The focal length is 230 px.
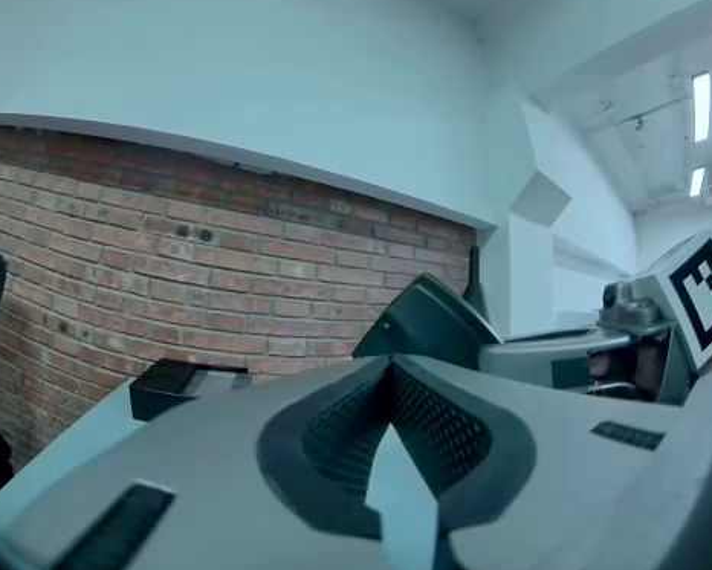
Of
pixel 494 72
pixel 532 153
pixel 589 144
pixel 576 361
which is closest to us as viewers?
pixel 576 361

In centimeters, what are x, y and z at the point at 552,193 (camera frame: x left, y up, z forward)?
(-87.5, 38.1, 74.4)

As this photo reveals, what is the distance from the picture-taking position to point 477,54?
33.80 inches

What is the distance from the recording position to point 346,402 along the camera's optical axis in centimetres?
7.8

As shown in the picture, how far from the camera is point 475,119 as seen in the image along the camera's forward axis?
32.31 inches

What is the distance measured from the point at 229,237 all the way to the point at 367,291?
45.9 centimetres

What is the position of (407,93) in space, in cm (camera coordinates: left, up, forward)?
(-17.9, 73.0, 67.6)

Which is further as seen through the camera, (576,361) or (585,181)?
(585,181)

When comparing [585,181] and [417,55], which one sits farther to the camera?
[585,181]

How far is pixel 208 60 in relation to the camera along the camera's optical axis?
1.408 feet

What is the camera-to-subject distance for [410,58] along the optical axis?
67.9 centimetres

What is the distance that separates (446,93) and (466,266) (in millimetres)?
813

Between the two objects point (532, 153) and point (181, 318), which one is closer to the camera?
point (181, 318)

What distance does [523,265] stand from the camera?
0.827 m

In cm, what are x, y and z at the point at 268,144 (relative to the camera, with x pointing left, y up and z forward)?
(24.5, 36.1, 52.6)

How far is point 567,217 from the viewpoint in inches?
43.83

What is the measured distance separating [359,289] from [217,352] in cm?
46.9

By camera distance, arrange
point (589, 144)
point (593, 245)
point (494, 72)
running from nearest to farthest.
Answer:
point (494, 72) < point (593, 245) < point (589, 144)

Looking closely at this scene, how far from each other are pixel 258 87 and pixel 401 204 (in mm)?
590

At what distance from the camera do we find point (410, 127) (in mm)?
684

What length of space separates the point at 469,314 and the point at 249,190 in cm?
69.7

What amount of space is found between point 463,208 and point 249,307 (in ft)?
2.651

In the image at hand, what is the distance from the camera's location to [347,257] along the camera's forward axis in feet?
2.487
